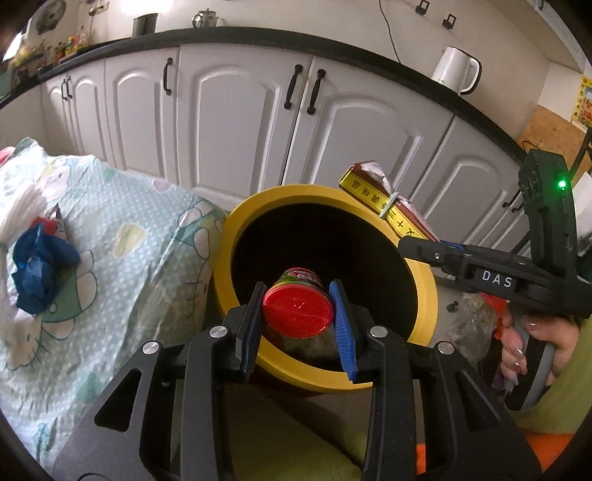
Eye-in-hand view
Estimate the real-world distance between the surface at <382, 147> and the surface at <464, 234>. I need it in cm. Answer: The distance is about 47.7 cm.
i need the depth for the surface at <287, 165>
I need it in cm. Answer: The surface at <287, 165> sits about 66.2 cm away.
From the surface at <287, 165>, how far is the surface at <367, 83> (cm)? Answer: Straight line: 33.5 cm.
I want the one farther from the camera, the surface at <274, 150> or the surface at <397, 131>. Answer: The surface at <274, 150> is further away.
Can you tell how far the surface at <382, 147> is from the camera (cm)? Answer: Roughly 55.9 cm from the viewpoint.
